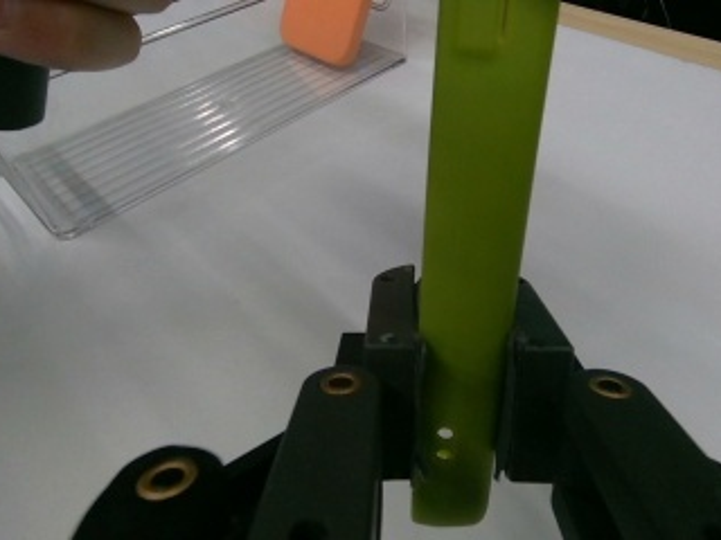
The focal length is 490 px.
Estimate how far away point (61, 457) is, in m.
0.168
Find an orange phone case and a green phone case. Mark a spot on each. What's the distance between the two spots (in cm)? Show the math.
Orange phone case: pixel (323, 23), depth ≈ 33.9 cm
Green phone case: pixel (496, 32), depth ≈ 6.3 cm
Difference in the image plane ≈ 15.5 cm
Depth difference = 33.9 − 6.3 = 27.6 cm
Distance = √(difference in the image plane² + depth difference²) = √(15.5² + 27.6²) = 31.7 cm
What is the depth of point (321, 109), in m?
0.313
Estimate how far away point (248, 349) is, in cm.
19.3
